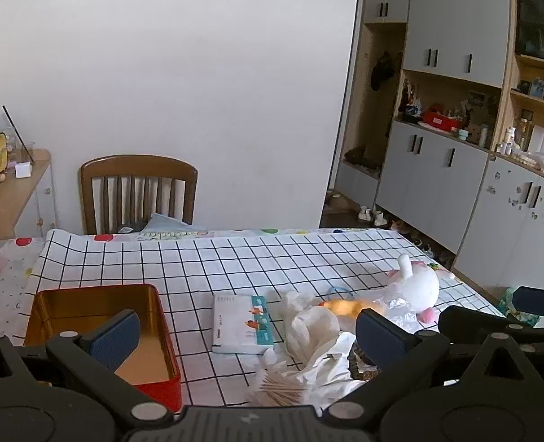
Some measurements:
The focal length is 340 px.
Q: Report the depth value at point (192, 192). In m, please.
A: Close to 1.207 metres.
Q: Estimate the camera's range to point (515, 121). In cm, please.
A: 187.9 centimetres from the camera.
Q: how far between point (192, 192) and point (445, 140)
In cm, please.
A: About 196.7 centimetres.
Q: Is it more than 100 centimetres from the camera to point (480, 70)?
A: Yes
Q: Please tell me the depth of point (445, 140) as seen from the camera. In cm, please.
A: Point (445, 140) sits about 223.4 centimetres away.
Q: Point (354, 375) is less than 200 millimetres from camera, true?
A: No
